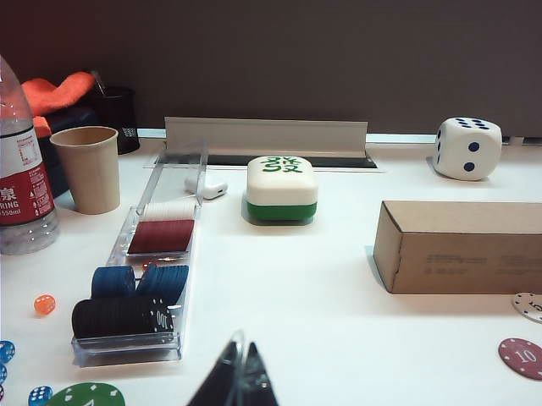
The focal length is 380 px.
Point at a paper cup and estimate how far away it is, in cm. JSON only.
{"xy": [85, 148], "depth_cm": 43.5}
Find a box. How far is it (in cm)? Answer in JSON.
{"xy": [435, 247], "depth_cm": 34.2}
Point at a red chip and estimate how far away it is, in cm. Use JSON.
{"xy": [520, 354], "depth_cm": 30.1}
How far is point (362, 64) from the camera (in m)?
0.689
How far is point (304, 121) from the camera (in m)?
0.703
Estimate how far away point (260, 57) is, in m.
0.679
